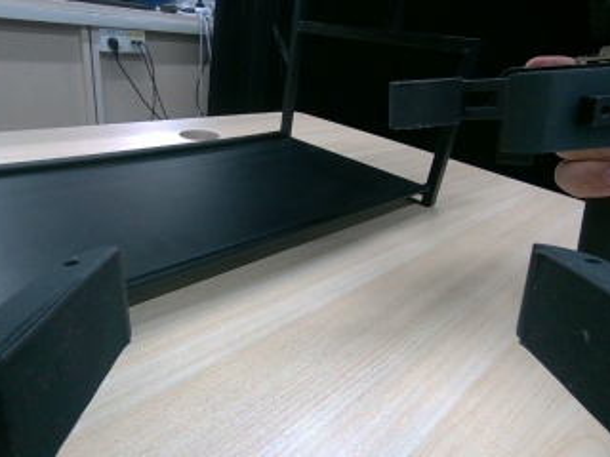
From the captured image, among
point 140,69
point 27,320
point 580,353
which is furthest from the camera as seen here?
point 140,69

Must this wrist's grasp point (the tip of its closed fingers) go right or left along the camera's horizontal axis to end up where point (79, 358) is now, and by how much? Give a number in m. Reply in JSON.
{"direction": "left", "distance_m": 0.047}

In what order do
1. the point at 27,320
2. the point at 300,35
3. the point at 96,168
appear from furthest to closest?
the point at 300,35 > the point at 96,168 > the point at 27,320

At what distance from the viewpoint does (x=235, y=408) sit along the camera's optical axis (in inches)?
6.60

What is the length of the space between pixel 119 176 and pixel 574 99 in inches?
12.99

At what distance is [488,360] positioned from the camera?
0.214 m

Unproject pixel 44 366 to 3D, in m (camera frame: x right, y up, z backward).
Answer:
(-0.041, -0.022, -0.063)

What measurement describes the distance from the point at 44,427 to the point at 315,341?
15.5 cm

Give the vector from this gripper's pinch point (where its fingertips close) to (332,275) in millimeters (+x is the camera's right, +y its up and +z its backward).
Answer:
(12, -24, -155)

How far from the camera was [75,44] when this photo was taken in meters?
1.418

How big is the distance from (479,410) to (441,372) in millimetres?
24

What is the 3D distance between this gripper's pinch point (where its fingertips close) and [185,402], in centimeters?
10.1

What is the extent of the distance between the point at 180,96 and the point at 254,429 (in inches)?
72.10

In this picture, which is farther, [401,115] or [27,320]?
[401,115]

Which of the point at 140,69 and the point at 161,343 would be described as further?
the point at 140,69

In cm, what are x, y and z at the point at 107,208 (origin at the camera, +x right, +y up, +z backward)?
(-14.7, 1.5, -30.1)

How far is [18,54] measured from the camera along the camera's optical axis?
51.62 inches

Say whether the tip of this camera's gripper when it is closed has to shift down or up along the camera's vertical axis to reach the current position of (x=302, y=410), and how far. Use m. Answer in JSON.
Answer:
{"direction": "down", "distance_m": 0.069}

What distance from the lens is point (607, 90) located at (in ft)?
0.597

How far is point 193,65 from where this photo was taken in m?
1.775

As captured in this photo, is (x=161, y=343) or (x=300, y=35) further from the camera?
(x=300, y=35)

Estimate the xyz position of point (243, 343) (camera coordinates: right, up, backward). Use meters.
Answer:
(-0.031, -0.057, -0.202)

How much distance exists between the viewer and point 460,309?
0.826 feet

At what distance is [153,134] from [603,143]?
1.547ft

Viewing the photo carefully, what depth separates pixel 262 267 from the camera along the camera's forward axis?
0.870 ft

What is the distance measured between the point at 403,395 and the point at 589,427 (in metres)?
0.081

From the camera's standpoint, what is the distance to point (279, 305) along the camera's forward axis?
233mm
